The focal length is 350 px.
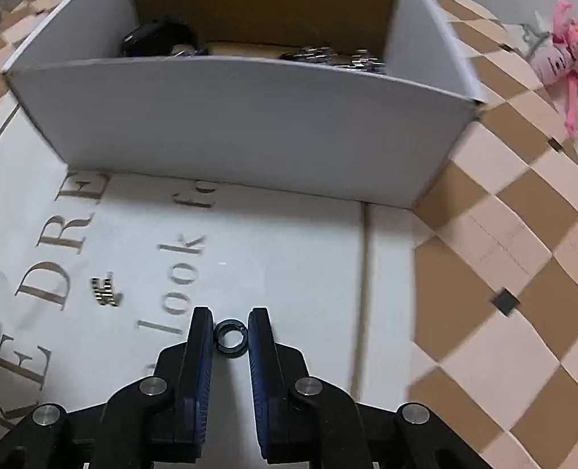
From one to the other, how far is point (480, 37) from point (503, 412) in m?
0.301

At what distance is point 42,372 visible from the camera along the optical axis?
0.361 feet

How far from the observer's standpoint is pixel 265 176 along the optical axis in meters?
0.149

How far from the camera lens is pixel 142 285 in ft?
0.435

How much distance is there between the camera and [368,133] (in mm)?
118

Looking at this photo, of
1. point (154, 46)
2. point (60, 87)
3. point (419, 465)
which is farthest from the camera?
point (154, 46)

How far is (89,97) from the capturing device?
0.353 ft

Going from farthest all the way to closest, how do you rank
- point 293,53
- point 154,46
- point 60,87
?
1. point 293,53
2. point 154,46
3. point 60,87

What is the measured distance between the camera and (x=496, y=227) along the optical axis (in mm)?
161

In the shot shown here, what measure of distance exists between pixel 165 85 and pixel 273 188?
6.9 cm

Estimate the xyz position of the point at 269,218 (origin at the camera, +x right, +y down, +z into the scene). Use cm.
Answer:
(-0.9, -0.7, 15.1)

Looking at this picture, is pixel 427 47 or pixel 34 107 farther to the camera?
pixel 427 47

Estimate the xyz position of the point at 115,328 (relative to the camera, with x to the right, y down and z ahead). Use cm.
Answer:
(-6.8, 3.8, 12.4)

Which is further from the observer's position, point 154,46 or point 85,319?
point 154,46

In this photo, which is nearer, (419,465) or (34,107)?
(419,465)

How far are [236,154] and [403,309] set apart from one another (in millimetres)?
93

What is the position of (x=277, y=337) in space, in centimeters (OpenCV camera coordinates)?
(-0.4, 3.9, 13.0)

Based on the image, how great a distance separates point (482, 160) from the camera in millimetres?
180

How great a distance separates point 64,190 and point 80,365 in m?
0.089

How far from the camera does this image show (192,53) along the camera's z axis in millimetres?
183

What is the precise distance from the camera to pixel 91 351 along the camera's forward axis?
118mm

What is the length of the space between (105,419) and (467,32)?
0.361 meters
